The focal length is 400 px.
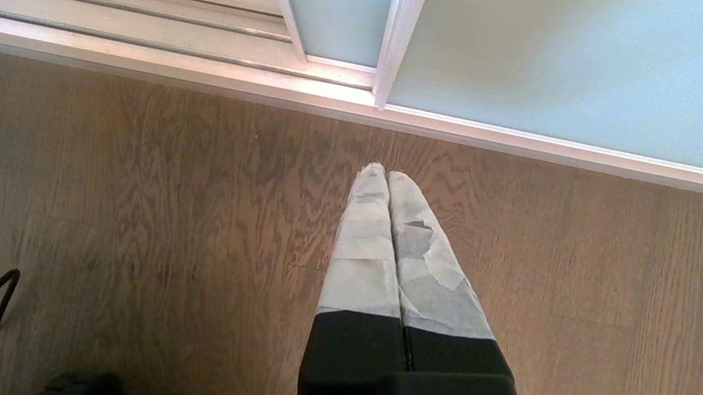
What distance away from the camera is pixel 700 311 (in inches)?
24.43

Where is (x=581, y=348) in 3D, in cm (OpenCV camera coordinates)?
(36.0, 23.7, 61.2)

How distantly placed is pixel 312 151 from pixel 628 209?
1.648ft

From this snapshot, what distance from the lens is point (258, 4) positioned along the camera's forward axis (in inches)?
20.38

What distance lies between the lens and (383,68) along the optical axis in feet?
1.300

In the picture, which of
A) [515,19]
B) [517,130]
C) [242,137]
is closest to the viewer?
[515,19]

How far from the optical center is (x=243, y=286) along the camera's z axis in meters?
0.589

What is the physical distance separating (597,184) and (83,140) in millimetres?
789

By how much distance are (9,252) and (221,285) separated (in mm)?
319

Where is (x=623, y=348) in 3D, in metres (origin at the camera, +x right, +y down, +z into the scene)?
(0.428, 0.238, 0.615)

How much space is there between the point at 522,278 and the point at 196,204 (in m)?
0.510

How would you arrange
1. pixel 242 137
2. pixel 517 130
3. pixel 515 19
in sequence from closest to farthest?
1. pixel 515 19
2. pixel 517 130
3. pixel 242 137

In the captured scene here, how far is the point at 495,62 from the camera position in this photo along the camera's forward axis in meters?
0.332

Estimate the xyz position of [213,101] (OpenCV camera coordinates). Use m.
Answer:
(-0.207, -0.144, 0.590)

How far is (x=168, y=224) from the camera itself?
1.922 feet

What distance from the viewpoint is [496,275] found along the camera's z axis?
607 mm

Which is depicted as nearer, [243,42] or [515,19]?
[515,19]

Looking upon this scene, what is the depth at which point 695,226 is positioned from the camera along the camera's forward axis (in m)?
0.622

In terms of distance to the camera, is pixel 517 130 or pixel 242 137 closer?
pixel 517 130

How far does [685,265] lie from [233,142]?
731 millimetres

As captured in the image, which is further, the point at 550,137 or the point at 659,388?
the point at 659,388

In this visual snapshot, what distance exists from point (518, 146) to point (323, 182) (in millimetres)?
286

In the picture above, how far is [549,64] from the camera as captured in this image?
317 mm
